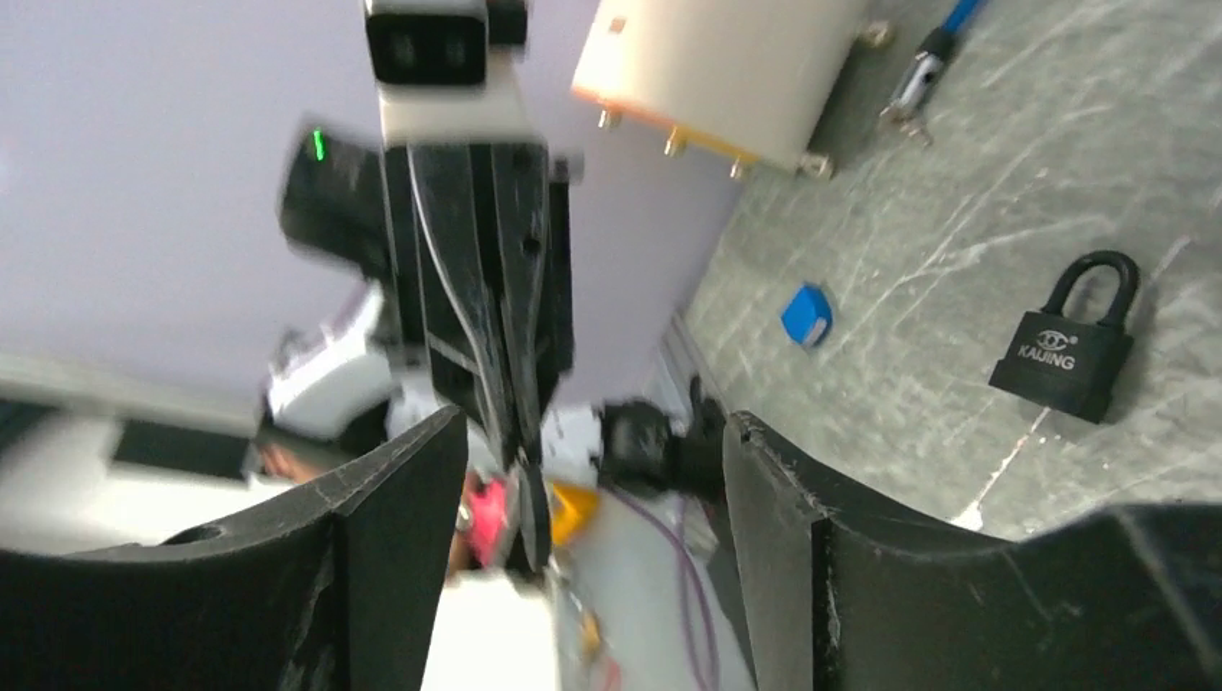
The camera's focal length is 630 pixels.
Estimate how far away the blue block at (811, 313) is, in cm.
55.0
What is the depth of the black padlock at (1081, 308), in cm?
34.2
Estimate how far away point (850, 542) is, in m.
0.066
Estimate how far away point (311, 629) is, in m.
0.072
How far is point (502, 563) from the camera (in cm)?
157.1
